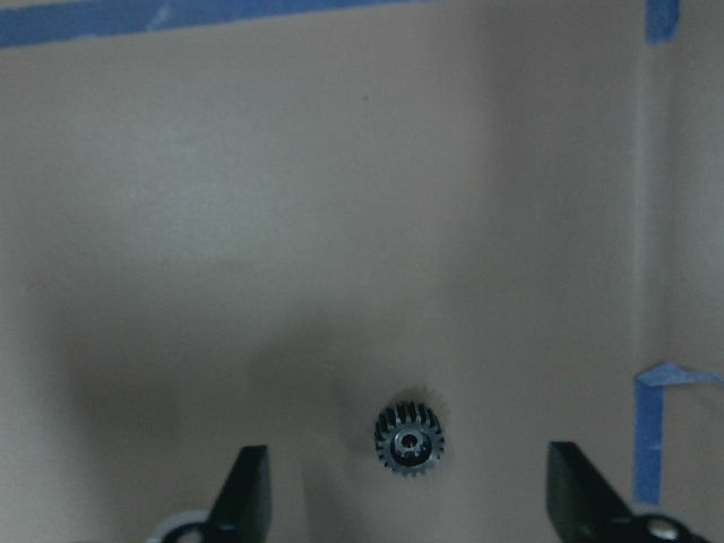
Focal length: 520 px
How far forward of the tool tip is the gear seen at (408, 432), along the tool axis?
0.8 centimetres.
